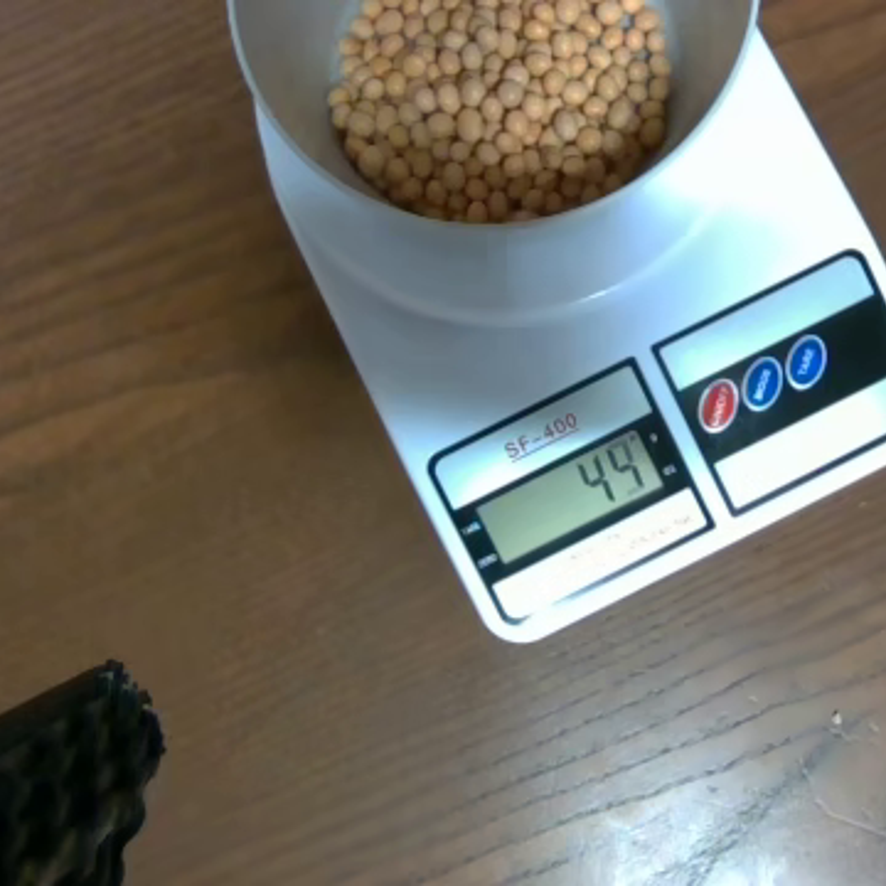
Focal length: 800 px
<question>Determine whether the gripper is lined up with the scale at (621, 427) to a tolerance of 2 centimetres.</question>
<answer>No</answer>
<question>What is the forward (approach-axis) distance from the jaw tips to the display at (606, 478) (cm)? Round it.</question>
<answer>13 centimetres</answer>
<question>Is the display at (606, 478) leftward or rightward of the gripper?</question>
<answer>Right</answer>
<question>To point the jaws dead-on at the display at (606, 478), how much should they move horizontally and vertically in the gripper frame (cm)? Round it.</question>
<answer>Right 2 centimetres, down 4 centimetres</answer>
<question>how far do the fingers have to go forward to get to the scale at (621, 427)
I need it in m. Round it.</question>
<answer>0.14 metres</answer>
